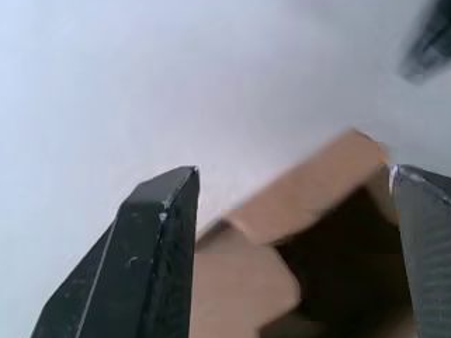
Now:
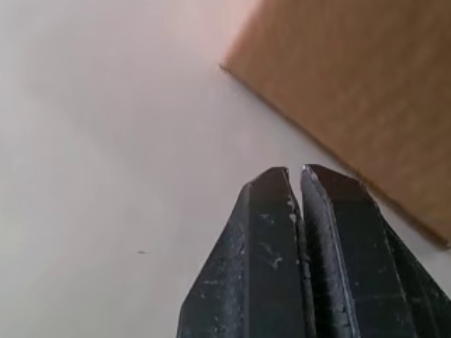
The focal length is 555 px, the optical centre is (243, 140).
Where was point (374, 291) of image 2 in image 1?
on the gripper
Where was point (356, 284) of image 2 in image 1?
on the gripper
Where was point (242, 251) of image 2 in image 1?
on the gripper
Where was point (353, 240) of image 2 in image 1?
on the gripper
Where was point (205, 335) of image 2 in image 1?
on the gripper
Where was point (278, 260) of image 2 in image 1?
on the gripper
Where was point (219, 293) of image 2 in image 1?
on the gripper
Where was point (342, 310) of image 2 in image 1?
on the gripper
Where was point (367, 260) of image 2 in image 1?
on the gripper
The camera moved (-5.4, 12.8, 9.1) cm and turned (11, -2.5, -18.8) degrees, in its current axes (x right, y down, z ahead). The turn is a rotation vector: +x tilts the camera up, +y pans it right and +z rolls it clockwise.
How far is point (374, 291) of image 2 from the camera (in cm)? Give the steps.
Match in image 1: it moves with the camera, so can't triangulate
Depth by eye ≈ 6.4 cm
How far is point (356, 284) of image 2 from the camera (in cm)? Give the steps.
Match in image 1: it moves with the camera, so can't triangulate
Depth by eye ≈ 6.4 cm
